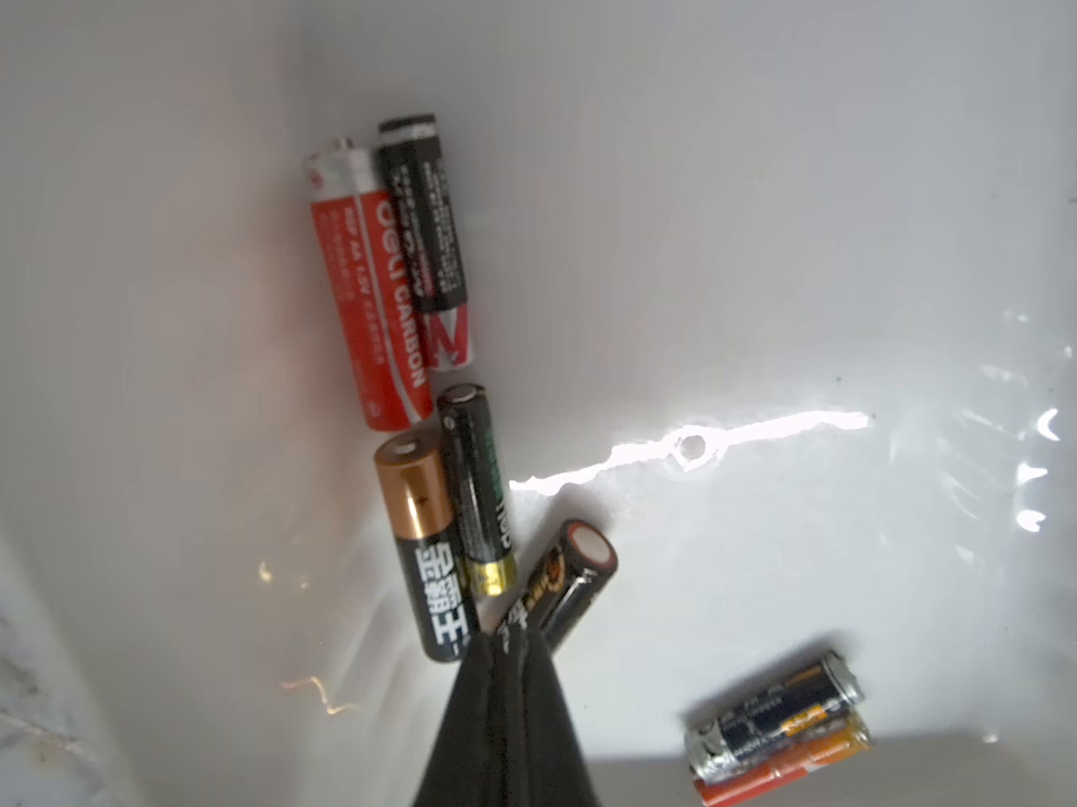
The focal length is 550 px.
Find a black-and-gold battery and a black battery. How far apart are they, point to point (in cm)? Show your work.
Black-and-gold battery: pixel (460, 403), depth ~ 10.6 cm
Black battery: pixel (574, 568), depth ~ 11.8 cm
Difference in the image plane ~ 4.2 cm
Depth difference = 11.8 - 10.6 = 1.2 cm
Total distance = sqrt(difference in the image plane**2 + depth difference**2) = sqrt(4.2**2 + 1.2**2) = 4.4 cm
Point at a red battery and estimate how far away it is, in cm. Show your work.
Location: (352, 206)
Edge pixels: (333, 294), (408, 275)
Span in the image = sqrt((408 - 333)**2 + (294 - 275)**2) = 77 px
Physical span ~ 1.4 cm
Depth = focal length * physical span / span in the image = 550 * 1.4 / 77 = 10.0 cm
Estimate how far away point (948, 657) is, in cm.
12.6
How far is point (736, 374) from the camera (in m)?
0.108
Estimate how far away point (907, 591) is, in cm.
12.1
